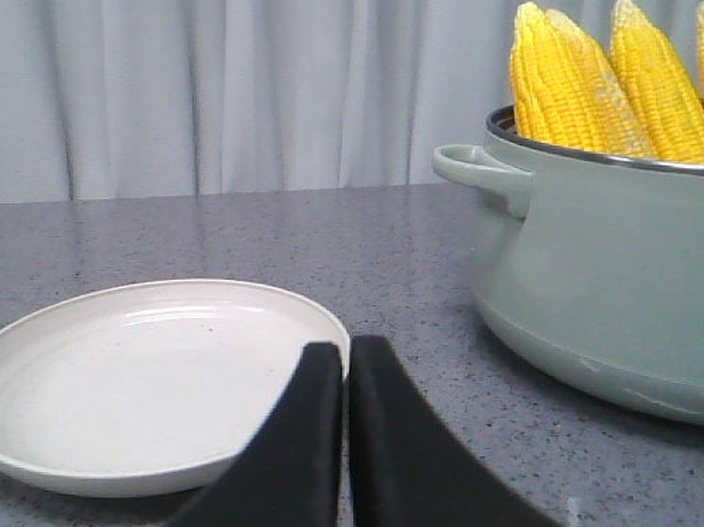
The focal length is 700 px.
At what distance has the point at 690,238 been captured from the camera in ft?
1.00

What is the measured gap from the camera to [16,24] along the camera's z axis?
0.67 meters

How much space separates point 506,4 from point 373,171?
0.764 ft

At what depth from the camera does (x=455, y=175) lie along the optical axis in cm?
36.0

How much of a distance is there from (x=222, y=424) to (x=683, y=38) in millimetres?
725

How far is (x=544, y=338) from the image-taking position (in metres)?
0.36

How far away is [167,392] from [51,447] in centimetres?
6.2

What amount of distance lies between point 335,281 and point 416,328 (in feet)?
0.30

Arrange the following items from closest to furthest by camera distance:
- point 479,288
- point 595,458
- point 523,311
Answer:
point 595,458 < point 523,311 < point 479,288

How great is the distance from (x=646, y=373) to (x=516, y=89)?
0.615ft

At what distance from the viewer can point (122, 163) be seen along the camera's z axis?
0.73 meters

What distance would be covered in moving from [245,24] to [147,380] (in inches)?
17.29

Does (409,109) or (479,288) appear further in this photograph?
(409,109)

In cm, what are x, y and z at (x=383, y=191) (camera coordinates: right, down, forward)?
(3.6, -8.0, 77.6)

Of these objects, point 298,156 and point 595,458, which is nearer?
point 595,458

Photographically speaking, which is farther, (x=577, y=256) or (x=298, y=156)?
(x=298, y=156)

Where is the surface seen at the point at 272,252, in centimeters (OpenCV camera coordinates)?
(-6.7, -0.9, 58.8)

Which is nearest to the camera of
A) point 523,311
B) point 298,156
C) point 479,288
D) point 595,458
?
point 595,458

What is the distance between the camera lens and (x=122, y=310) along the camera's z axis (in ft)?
1.43

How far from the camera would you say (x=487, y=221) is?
38.9 centimetres

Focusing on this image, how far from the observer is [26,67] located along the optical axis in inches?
26.79

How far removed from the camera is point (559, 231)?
0.34 m

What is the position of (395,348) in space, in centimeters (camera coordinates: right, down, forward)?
(2.6, 5.1, 43.1)
